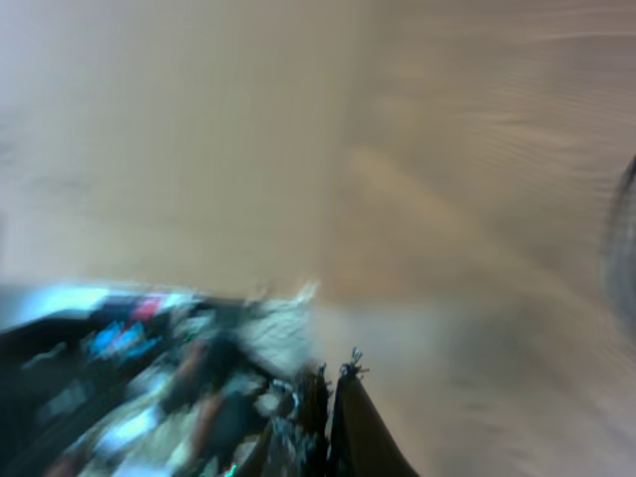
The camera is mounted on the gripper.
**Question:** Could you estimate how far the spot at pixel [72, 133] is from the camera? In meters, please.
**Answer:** 0.681

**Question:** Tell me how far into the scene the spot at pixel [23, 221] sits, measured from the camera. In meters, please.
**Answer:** 0.714

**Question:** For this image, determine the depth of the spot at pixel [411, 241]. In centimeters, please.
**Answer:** 59.7

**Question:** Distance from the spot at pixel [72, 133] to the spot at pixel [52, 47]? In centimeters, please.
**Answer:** 12.4

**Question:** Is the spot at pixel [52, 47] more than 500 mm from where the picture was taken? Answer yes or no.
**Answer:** yes

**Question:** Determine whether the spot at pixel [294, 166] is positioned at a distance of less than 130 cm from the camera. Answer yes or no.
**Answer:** yes

